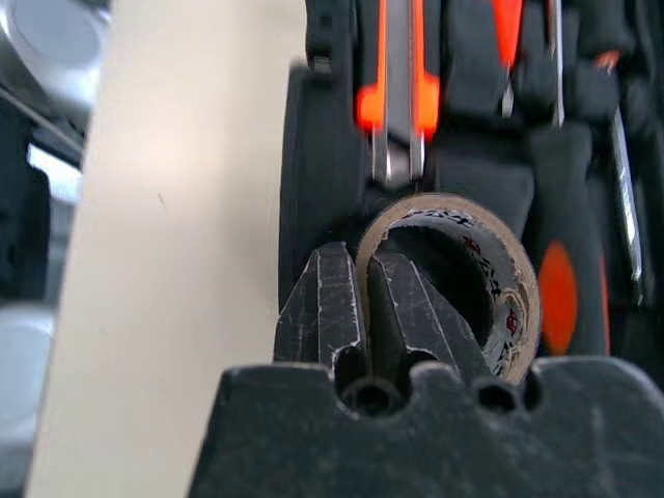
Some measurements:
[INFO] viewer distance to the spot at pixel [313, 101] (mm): 132
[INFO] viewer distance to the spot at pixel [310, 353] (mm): 62
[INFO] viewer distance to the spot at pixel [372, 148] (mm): 132
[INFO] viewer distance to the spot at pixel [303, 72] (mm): 132
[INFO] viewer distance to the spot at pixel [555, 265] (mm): 127
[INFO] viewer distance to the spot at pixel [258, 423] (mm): 48
